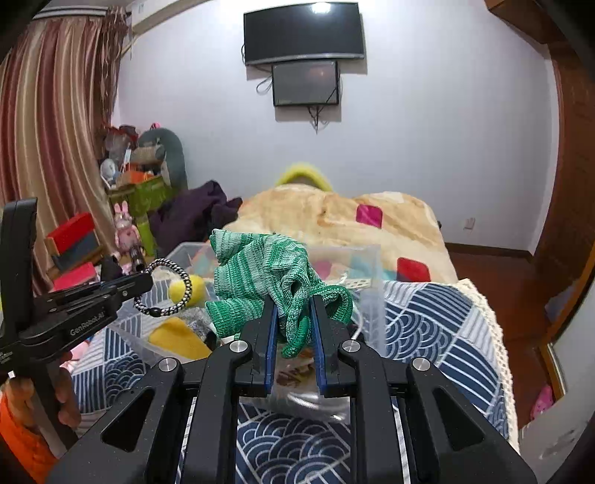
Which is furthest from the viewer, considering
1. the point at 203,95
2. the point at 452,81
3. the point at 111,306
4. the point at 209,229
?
the point at 203,95

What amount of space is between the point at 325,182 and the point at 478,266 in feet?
4.355

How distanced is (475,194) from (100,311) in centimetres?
187.8

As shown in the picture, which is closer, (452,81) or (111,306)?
(111,306)

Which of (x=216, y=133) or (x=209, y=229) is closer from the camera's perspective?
(x=209, y=229)

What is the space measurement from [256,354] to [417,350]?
184mm

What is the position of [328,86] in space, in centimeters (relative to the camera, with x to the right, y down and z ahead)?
(21.8, -92.6, 108.4)

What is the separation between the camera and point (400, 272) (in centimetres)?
48.1

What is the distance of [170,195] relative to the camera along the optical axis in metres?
1.526

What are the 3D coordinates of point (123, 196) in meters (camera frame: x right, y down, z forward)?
(-1.160, -0.352, 1.253)

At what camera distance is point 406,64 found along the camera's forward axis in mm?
939

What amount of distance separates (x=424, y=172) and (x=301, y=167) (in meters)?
0.833

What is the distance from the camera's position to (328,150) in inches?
53.57

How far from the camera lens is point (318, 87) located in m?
1.097

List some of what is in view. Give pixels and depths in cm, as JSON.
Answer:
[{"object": "blue-and-white patterned bedspread", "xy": [439, 328], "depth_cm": 19.0}, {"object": "green knitted cloth", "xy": [260, 275], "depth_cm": 13.6}]

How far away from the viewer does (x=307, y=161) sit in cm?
142.4

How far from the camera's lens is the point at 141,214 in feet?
4.323

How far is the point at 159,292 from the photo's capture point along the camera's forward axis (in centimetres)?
24.7
